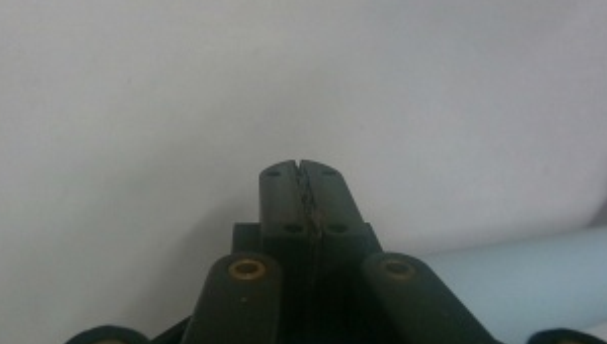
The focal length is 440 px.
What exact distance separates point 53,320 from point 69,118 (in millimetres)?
63

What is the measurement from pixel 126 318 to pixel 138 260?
16 mm

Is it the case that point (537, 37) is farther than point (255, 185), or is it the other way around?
point (537, 37)

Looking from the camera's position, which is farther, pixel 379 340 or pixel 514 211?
pixel 514 211

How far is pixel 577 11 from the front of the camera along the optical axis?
16.1 centimetres

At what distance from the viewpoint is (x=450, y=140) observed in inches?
5.48

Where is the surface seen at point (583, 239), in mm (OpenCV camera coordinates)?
(65, 16, 110)

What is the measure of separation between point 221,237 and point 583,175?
107 millimetres

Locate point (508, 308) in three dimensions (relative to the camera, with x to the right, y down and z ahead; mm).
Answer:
(43, 29, 96)

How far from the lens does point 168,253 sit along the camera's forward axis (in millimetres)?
121

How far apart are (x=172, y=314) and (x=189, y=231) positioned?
0.023 m

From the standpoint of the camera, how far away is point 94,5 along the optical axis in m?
0.154

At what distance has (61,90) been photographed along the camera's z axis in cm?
14.0

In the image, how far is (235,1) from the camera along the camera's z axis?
0.157 meters

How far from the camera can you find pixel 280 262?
0.080m

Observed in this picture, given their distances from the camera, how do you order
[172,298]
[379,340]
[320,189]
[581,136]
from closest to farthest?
[379,340]
[320,189]
[172,298]
[581,136]

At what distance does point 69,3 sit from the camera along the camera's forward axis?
0.505ft

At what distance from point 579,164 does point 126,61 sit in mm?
146

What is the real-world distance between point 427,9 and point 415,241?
0.083 meters

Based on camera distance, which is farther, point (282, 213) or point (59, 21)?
point (59, 21)

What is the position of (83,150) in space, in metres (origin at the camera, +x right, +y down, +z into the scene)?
(-0.069, -0.007, 0.132)

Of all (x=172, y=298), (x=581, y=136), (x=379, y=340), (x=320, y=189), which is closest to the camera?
(x=379, y=340)

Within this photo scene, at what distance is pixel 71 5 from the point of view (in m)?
0.154
